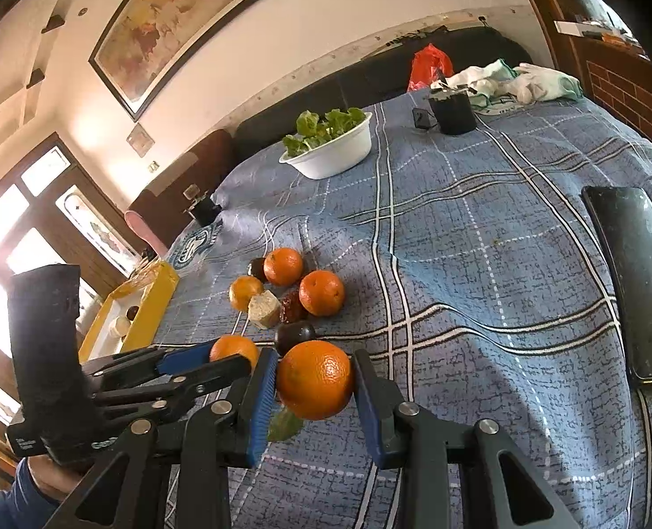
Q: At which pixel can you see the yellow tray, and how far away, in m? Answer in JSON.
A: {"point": [149, 305], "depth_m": 0.335}
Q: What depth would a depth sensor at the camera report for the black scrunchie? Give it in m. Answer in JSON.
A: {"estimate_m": null}
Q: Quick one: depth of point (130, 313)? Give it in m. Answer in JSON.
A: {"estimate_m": 0.382}
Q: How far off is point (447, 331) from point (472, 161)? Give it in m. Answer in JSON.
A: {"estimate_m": 0.204}
